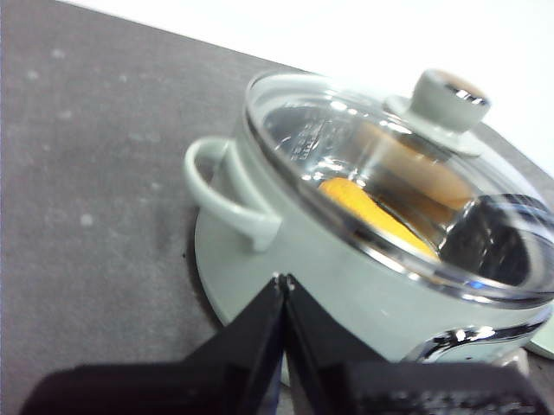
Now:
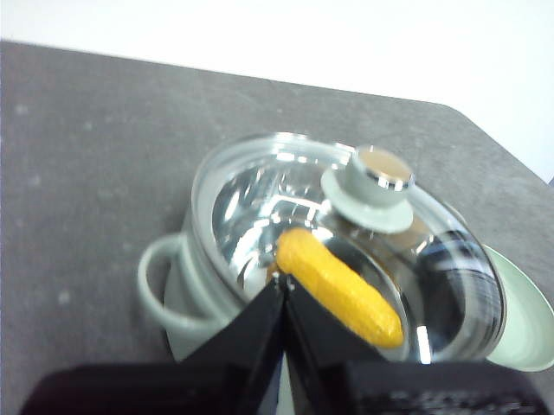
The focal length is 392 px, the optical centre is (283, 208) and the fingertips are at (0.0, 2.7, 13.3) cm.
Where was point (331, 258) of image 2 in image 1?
[373, 206]
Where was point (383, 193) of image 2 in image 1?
[460, 105]
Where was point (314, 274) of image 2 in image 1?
[356, 214]
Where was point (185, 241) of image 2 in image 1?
[234, 145]
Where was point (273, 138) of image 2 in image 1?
[327, 81]
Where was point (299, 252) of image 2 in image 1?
[342, 197]
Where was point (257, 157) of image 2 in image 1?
[311, 98]
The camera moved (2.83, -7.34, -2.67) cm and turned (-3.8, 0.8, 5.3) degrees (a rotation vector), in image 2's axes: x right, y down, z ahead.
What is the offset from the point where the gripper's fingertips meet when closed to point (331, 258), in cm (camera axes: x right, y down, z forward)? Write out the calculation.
Same point in image 1: (373, 206)
Lens distortion: small
With the camera's turn undone = (373, 206) rotated by (3.8, -0.8, -5.3) degrees = (366, 172)
Disparity in y = 172 − 258 = -86 px
Pixels from centre = 172 − 208 = -36 px
Depth = (focal length × move down − pixels from centre × move ahead) / disparity = (392 × (-7.34) − (-36) × (-2.67)) / (-86) = (-2877.28 − 96.12) / (-86) = -2973.4 / (-86) = 34.6 cm
Right of the camera = (x − centre x) × depth / focal length = (331 − 283) × 34.6 / 392 = 4.2 cm
Down from the camera = (y − centre y) × depth / focal length = (258 − 208) × 34.6 / 392 = 4.4 cm
From the fingertips = (right, down, depth) − fingertips = (4.2, 4.4, 34.6) − (0.0, 2.7, 13.3) = (4.2, 1.7, 21.3) cm
Would closing now pinch that exact spot? no
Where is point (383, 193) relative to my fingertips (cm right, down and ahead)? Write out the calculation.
Same point in image 1: (460, 105)
Lens distortion: small
With the camera's turn undone = (460, 105) rotated by (3.8, -0.8, -5.3) degrees = (446, 61)
Disparity in y = 61 − 193 = -132 px
Pixels from centre = 61 − 208 = -147 px
Depth = (focal length × move down − pixels from centre × move ahead) / disparity = (392 × (-7.34) − (-147) × (-2.67)) / (-132) = (-2877.28 − 392.49) / (-132) = -3269.77 / (-132) = 24.8 cm
Right of the camera = (x − centre x) × depth / focal length = (383 − 283) × 24.8 / 392 = 6.3 cm
Down from the camera = (y − centre y) × depth / focal length = (193 − 208) × 24.8 / 392 = -0.9 cm
From the fingertips = (right, down, depth) − fingertips = (6.3, -0.9, 24.8) − (0.0, 2.7, 13.3) = (6.3, -3.6, 11.5) cm
Would closing now pinch that exact spot? no
